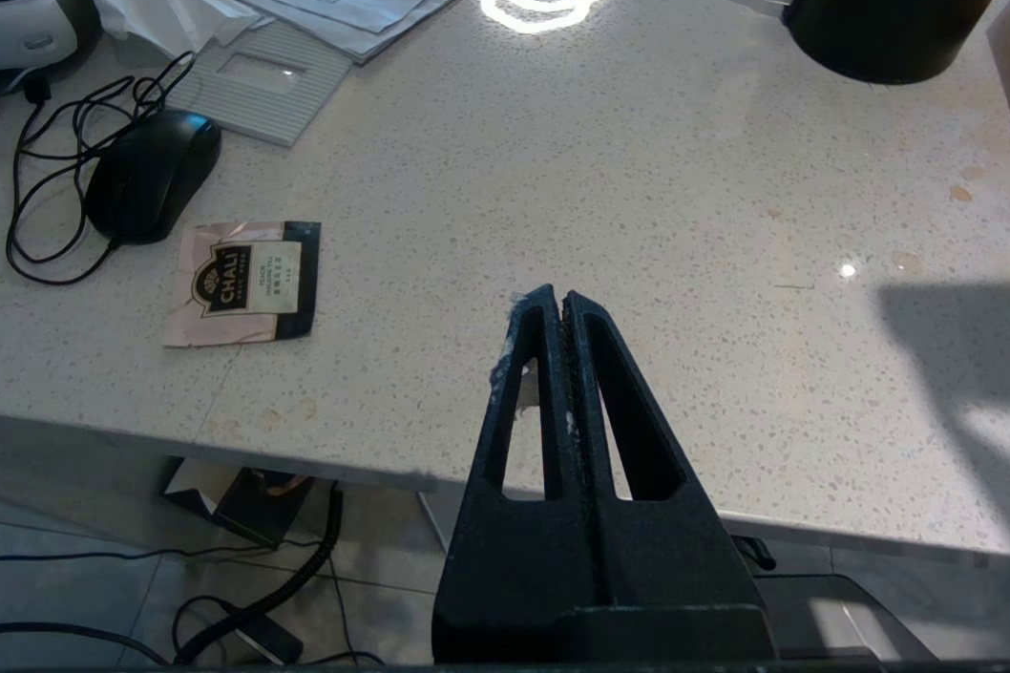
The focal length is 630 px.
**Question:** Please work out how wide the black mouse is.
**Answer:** 6.3 cm.

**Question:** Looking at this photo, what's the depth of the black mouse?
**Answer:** 41.1 cm.

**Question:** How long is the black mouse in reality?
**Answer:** 10.4 cm.

